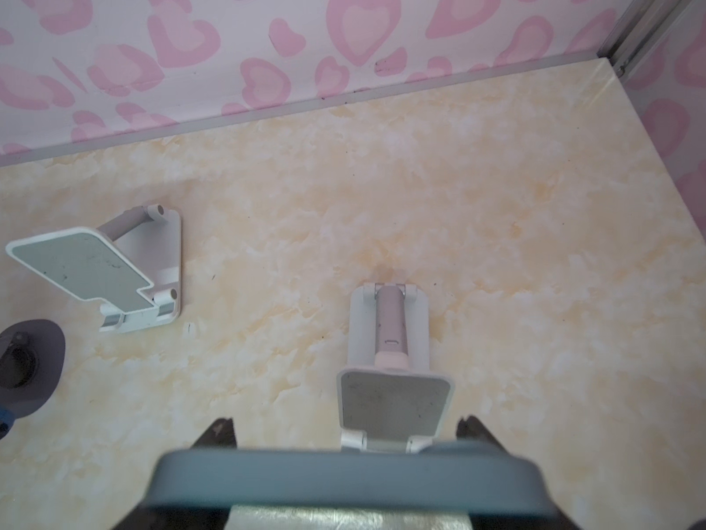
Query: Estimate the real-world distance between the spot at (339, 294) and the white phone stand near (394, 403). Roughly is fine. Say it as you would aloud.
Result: eleven centimetres
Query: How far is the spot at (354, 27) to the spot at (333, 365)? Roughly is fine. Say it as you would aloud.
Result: thirty-one centimetres
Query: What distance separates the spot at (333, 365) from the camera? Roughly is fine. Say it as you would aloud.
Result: twenty-five centimetres
